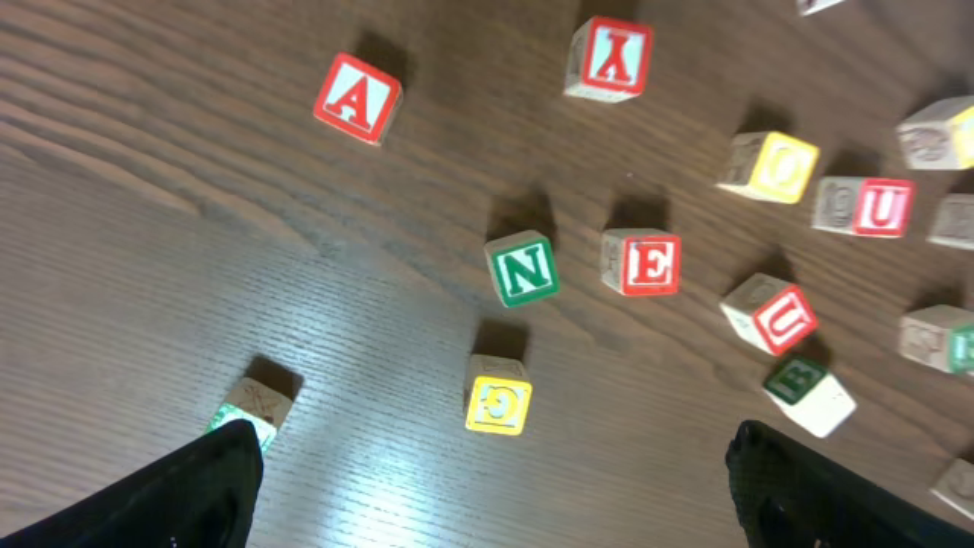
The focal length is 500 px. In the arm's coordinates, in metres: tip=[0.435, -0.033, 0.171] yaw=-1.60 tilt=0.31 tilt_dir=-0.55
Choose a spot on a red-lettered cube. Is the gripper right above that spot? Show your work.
Red-lettered cube: pixel (359, 98)
Going straight down, the gripper lands at: (438, 275)
Gap right in the image ≈ -0.034 m
Gap up in the image ≈ 0.085 m
Image right, in the arm's axes = (cos(yaw), sin(yaw)) = (cos(-1.60), sin(-1.60)) = (-0.029, -1.000)
Image up, in the arm's axes = (-sin(yaw), cos(yaw)) = (1.000, -0.029)
Move = gap right × image right + gap up × image up = -0.034 × (-0.029, -1.000) + 0.085 × (1.000, -0.029) = (0.086, 0.032) m
Goal = tip + move = (0.435, -0.033) + (0.086, 0.032) = (0.521, -0.001) m
Length of the move = √(0.086² + 0.032²) = 0.092 m
Lined up (within 0.02 m)? 0.092 ≥ 0.02, so no
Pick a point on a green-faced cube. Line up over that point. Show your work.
Green-faced cube: pixel (519, 253)
Going straight down, the gripper lands at: (438, 275)
Gap right in the image ≈ 0.038 m
Gap up in the image ≈ 0.016 m
Image right, in the arm's axes = (cos(yaw), sin(yaw)) = (cos(-1.60), sin(-1.60)) = (-0.029, -1.000)
Image up, in the arm's axes = (-sin(yaw), cos(yaw)) = (1.000, -0.029)
Move = gap right × image right + gap up × image up = 0.038 × (-0.029, -1.000) + 0.016 × (1.000, -0.029) = (0.015, -0.038) m
Goal = tip + move = (0.435, -0.033) + (0.015, -0.038) = (0.450, -0.071) m
Length of the move = √(0.015² + (-0.038)²) = 0.041 m
Lined up already (within 0.02 m)? 0.041 ≥ 0.02, so no
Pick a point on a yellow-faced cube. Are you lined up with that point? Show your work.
Yellow-faced cube: pixel (772, 160)
Going straight down, the gripper lands at: (438, 275)
Gap right in the image ≈ 0.163 m
Gap up in the image ≈ 0.061 m
Image right, in the arm's axes = (cos(yaw), sin(yaw)) = (cos(-1.60), sin(-1.60)) = (-0.029, -1.000)
Image up, in the arm's axes = (-sin(yaw), cos(yaw)) = (1.000, -0.029)
Move = gap right × image right + gap up × image up = 0.163 × (-0.029, -1.000) + 0.061 × (1.000, -0.029) = (0.056, -0.165) m
Goal = tip + move = (0.435, -0.033) + (0.056, -0.165) = (0.491, -0.198) m
Length of the move = √(0.056² + (-0.165)²) = 0.174 m
Lined up (within 0.02 m)? 0.174 ≥ 0.02, so no
